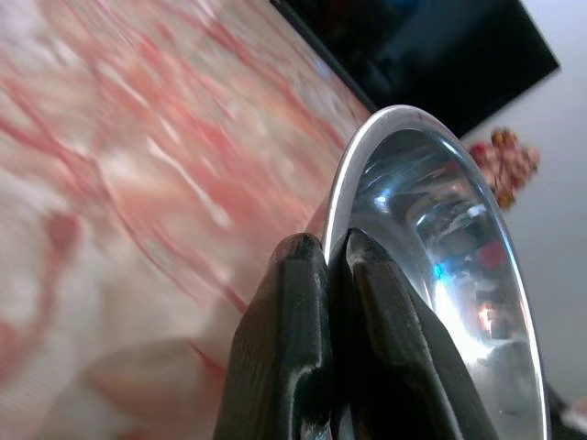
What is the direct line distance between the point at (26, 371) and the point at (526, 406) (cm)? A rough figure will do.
22

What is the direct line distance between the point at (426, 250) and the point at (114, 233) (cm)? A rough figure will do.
16

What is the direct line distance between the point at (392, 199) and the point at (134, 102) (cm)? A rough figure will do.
18

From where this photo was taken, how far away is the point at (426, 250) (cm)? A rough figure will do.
20

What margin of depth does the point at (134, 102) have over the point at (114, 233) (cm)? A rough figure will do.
7

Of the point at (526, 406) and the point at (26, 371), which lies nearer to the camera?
point at (26, 371)

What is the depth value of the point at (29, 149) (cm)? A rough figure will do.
17

